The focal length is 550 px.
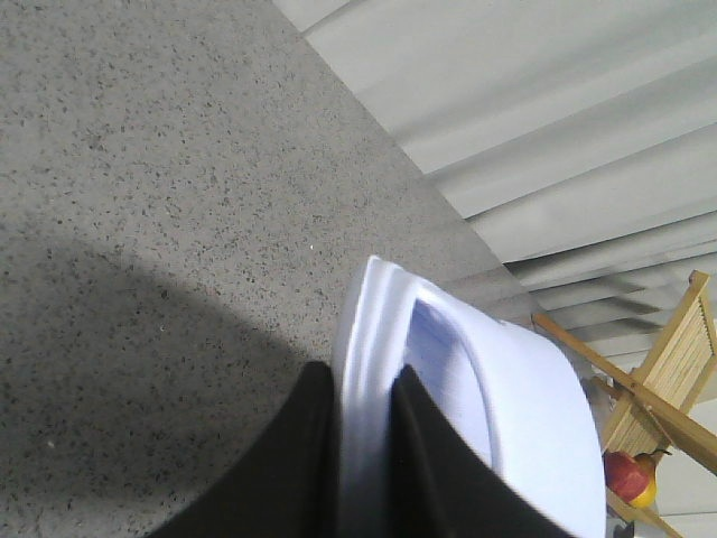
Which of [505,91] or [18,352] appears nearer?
[18,352]

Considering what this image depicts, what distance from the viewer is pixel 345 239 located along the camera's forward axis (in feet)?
1.56

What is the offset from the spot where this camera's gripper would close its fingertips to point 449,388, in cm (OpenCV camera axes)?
(2.7, 0.8, 4.6)

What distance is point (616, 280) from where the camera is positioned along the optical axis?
1.02 metres

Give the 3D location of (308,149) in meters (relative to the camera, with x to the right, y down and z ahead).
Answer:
(-0.042, -0.081, 0.462)

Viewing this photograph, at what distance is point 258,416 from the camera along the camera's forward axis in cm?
32.5

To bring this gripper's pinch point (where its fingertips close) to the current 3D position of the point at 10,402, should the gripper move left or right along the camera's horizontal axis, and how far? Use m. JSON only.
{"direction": "left", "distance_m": 0.133}

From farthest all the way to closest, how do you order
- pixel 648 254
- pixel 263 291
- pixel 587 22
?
1. pixel 648 254
2. pixel 587 22
3. pixel 263 291

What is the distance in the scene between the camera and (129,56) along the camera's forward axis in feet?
1.03

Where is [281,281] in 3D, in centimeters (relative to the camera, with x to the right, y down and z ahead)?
(-5.4, 2.4, 38.1)

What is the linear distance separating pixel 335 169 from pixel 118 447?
305mm

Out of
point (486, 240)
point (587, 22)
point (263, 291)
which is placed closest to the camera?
point (263, 291)

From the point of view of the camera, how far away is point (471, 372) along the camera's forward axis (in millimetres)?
161

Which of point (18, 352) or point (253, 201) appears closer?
point (18, 352)

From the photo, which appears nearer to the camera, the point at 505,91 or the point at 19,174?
the point at 19,174

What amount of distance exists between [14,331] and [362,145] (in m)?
0.39

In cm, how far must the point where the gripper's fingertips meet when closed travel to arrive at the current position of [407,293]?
2.8

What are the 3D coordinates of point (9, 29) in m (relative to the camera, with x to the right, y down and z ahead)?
(-0.160, -0.099, 0.255)

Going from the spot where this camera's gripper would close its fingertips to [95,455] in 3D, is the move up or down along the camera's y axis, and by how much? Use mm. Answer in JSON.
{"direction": "down", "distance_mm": 56}

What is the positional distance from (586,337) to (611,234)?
18.42 inches

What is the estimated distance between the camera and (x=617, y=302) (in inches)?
43.12

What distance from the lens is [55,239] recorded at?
247mm

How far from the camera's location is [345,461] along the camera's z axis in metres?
0.09

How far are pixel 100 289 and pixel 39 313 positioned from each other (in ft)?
0.10

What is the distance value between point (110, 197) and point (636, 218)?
2.440ft

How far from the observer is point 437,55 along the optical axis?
532 millimetres

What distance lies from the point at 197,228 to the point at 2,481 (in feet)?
0.52
